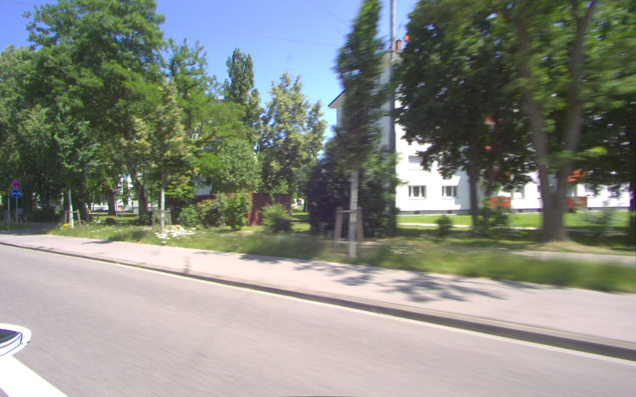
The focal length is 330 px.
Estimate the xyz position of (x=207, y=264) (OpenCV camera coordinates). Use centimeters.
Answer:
(-278, 144, 817)

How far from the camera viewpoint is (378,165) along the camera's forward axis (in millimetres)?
12762

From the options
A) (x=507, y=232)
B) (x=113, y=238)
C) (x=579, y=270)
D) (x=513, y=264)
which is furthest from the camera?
(x=113, y=238)

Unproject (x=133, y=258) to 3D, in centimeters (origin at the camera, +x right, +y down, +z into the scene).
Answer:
(-525, 147, 923)

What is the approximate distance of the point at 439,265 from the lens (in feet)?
22.8

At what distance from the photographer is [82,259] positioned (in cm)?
967

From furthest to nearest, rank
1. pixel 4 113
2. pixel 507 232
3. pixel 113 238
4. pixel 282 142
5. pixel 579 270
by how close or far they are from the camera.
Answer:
pixel 4 113 → pixel 282 142 → pixel 113 238 → pixel 507 232 → pixel 579 270

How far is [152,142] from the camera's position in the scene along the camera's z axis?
13.1 m

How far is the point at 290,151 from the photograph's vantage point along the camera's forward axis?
2493 centimetres

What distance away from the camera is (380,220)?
1304 cm

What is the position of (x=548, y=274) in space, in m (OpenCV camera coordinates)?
(4.17, 1.22, 5.89)

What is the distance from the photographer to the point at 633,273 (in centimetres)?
559

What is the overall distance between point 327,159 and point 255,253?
5216 millimetres

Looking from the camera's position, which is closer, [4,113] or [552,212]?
[552,212]

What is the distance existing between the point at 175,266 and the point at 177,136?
7.13 meters

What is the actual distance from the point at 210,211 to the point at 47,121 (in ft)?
50.9

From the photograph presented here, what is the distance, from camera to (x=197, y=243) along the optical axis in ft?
38.0

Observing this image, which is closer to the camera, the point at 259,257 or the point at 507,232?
the point at 259,257

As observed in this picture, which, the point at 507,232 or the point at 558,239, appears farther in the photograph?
the point at 507,232

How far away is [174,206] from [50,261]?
541 inches

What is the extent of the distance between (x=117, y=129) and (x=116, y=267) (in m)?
18.8

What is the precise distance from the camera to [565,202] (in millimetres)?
9555

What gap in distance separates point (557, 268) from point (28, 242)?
1826 cm
